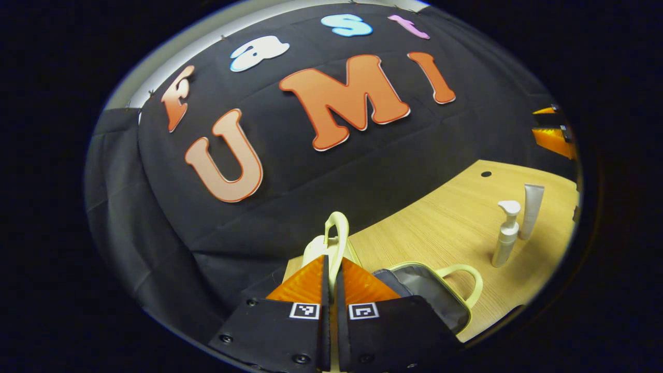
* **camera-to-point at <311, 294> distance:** 7.8 cm
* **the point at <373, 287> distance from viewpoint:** 8.6 cm
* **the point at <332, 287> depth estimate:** 9.1 cm
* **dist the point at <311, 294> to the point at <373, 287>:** 3.9 cm
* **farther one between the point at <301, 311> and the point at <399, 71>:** the point at <399, 71>
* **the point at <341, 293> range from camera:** 8.2 cm
